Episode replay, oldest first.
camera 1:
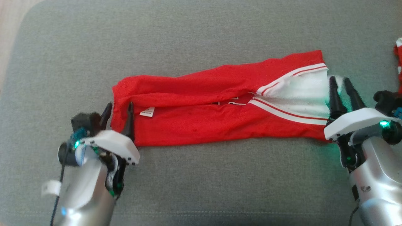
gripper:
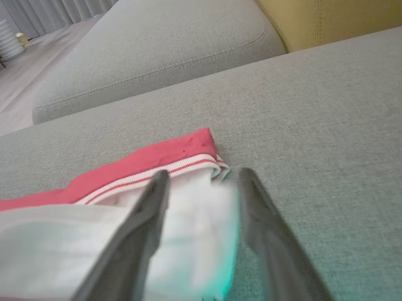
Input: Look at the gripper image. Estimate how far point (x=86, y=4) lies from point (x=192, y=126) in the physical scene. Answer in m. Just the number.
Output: 3.851
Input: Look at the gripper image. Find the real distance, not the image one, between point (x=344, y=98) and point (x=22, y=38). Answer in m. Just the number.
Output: 3.951
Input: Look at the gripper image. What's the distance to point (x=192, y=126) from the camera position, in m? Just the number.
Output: 0.226
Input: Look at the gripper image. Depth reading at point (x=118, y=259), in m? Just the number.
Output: 0.070
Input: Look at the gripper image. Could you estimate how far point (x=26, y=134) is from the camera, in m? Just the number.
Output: 0.352
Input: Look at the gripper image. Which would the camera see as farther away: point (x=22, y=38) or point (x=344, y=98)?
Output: point (x=22, y=38)
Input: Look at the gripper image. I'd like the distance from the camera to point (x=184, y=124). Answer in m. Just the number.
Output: 0.233
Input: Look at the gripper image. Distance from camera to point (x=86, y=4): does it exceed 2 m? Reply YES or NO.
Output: YES
